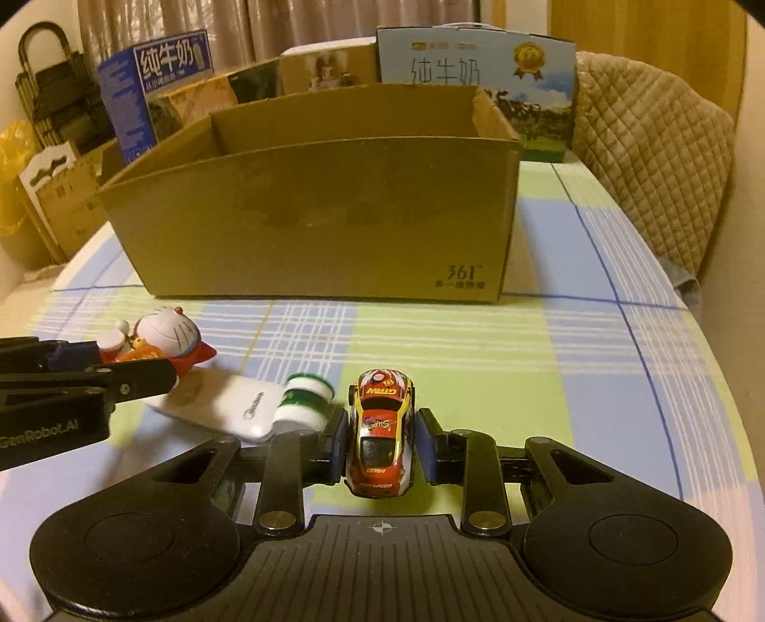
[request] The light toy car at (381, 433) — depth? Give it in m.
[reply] Close to 0.123 m.
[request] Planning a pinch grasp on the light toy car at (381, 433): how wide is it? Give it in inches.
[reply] I'd put it at 0.8 in.
